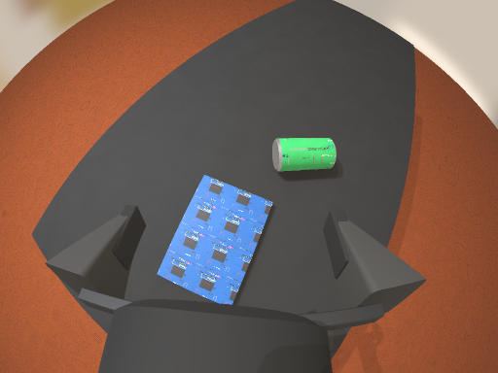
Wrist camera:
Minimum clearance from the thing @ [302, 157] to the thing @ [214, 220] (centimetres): 6.2
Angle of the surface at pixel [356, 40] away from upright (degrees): 90
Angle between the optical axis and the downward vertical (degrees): 22
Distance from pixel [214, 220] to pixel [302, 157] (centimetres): 20.3
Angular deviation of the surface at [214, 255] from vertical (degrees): 90
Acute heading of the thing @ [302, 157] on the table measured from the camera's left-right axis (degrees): 6
